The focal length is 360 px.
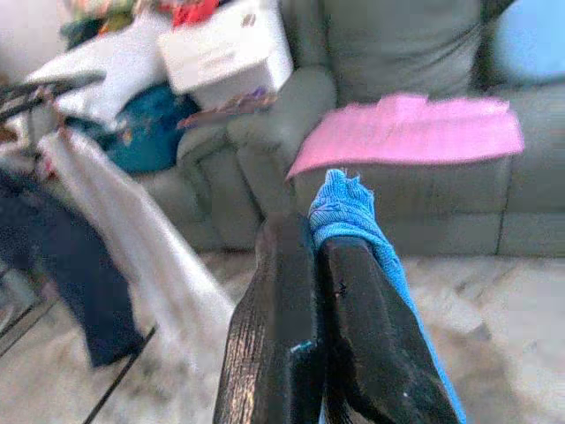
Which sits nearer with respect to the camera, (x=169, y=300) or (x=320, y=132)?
(x=169, y=300)

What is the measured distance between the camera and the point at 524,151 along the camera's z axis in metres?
0.847

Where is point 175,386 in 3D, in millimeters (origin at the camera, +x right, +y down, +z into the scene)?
(-318, 518, 1042)

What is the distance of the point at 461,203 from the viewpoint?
954 millimetres

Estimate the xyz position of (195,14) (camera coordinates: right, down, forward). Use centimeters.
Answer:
(-29.3, -65.1, 118.3)

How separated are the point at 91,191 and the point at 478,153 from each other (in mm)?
895

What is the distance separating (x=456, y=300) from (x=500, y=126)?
1.613 ft

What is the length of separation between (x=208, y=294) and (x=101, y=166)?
0.347 metres

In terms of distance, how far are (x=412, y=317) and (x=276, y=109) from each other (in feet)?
3.620

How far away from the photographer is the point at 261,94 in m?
1.253

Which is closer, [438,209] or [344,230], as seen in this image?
[344,230]

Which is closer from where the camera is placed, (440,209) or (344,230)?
(344,230)

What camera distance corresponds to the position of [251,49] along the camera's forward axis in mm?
1200

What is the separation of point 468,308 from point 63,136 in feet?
3.588

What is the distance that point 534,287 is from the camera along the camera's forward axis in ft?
3.227

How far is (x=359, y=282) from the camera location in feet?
0.216

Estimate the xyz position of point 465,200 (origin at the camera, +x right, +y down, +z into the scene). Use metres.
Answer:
(0.485, -0.027, 0.945)

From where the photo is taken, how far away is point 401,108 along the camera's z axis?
115.5 cm

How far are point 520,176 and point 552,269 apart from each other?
1.134ft

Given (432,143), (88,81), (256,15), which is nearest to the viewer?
(88,81)

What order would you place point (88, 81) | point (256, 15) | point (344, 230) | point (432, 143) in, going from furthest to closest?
point (256, 15)
point (432, 143)
point (88, 81)
point (344, 230)

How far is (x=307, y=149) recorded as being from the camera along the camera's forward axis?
1.082m

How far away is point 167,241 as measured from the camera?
734 millimetres
